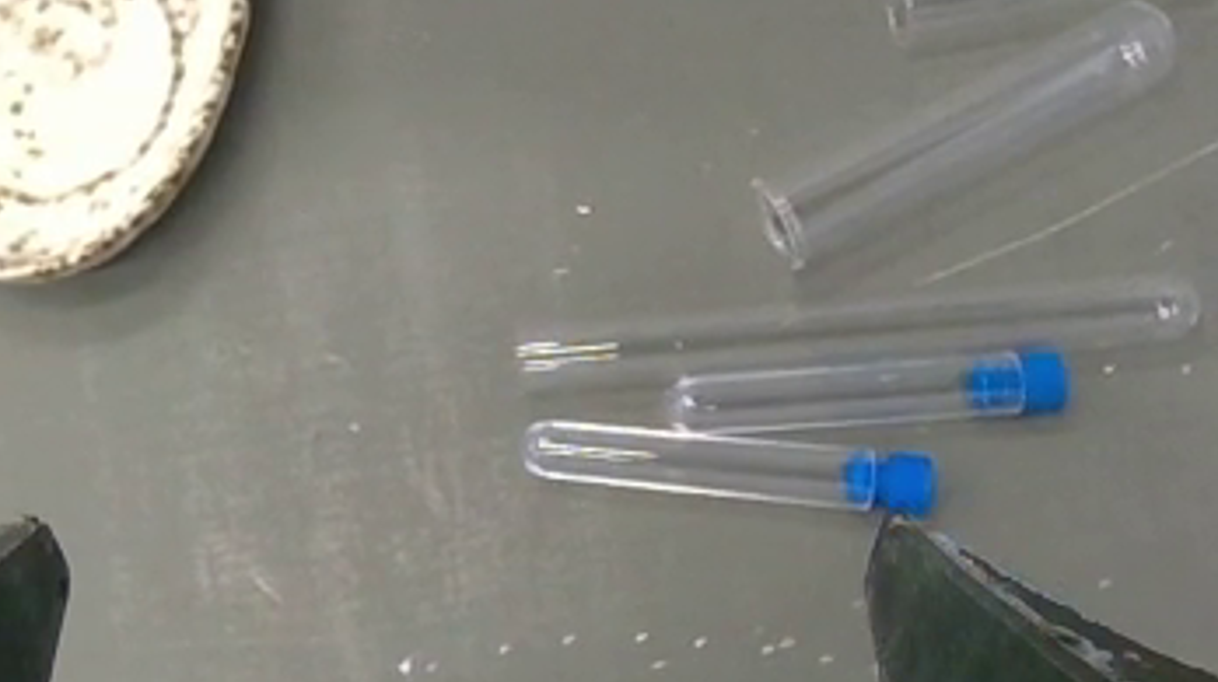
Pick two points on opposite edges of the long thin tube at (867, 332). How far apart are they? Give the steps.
Actual span ≈ 15.2 cm
Edge pixels: (516, 361), (1199, 306)
Span in the image = √((1199 − 516)² + (361 − 306)²) = 685 px
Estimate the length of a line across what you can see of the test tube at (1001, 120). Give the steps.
Actual span ≈ 10.4 cm
Edge pixels: (766, 233), (1170, 39)
Span in the image = √((1170 − 766)² + (233 − 39)²) = 448 px
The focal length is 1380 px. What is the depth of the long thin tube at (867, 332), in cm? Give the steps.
Distance from the camera = focal length × actual span / span in the image = 1380 × 15.2 / 685 = 30.6 cm
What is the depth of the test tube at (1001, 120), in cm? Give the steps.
Distance from the camera = focal length × actual span / span in the image = 1380 × 10.4 / 448 = 32.0 cm
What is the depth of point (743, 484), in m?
0.30
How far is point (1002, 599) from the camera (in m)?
0.12
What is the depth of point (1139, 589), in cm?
29.0
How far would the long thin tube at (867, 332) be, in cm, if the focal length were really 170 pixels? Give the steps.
Distance from the camera = focal length × actual span / span in the image = 170 × 15.2 / 685 = 3.8 cm
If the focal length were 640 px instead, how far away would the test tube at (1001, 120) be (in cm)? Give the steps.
Distance from the camera = focal length × actual span / span in the image = 640 × 10.4 / 448 = 14.9 cm
